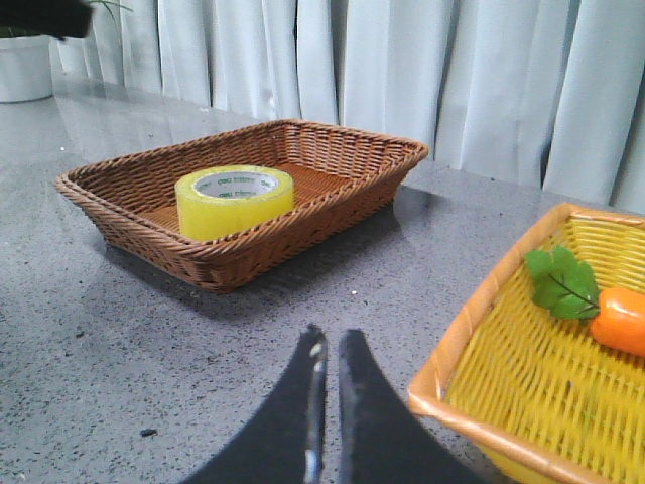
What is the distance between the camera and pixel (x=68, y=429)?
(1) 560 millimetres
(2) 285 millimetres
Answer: 2
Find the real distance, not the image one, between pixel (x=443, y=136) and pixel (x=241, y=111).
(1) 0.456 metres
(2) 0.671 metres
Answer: 1
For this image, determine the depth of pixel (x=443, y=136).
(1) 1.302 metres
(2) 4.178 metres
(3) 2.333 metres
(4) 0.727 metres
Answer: 4
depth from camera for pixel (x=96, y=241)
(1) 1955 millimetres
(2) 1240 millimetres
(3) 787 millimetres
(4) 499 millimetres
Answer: 4
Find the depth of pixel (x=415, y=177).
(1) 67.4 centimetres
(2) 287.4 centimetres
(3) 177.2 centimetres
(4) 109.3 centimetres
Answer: 1
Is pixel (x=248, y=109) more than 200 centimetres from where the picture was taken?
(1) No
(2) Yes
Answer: 1
